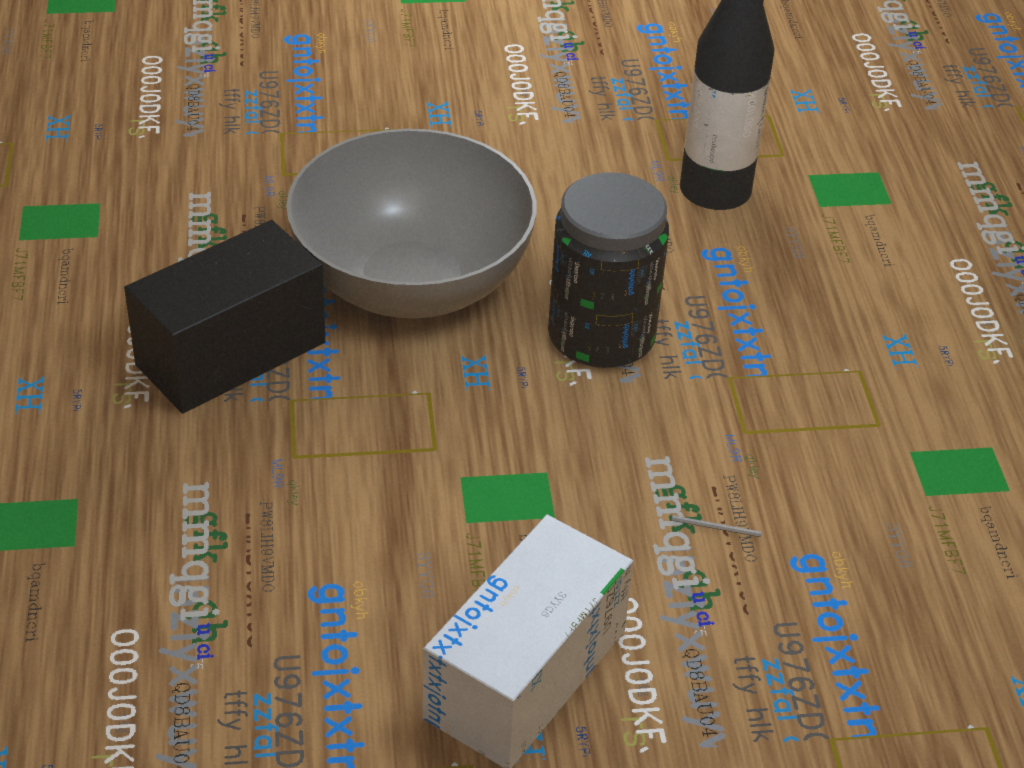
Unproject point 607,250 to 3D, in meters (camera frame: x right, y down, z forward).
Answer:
(0.067, -0.093, 1.288)

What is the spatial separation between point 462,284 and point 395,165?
177mm

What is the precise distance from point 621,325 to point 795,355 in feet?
0.477

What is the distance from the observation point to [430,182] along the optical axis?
1.469 m

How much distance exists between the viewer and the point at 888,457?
1.314m

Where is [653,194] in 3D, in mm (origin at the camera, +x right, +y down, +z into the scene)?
(101, -135, 1315)

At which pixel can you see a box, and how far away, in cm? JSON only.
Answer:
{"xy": [525, 641], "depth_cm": 109.4}

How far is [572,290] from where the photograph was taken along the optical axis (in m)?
1.323

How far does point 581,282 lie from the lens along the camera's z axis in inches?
51.66

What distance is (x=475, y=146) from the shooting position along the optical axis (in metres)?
1.444

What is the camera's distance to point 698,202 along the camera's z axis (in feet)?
4.956

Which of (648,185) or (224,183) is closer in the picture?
(648,185)

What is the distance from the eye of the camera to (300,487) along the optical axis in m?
1.273

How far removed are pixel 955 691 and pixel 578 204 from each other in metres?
0.419

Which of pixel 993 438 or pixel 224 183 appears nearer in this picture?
pixel 993 438

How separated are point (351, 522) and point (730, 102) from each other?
457 millimetres

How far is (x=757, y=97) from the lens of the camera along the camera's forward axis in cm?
144.0

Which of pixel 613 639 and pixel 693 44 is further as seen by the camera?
pixel 693 44
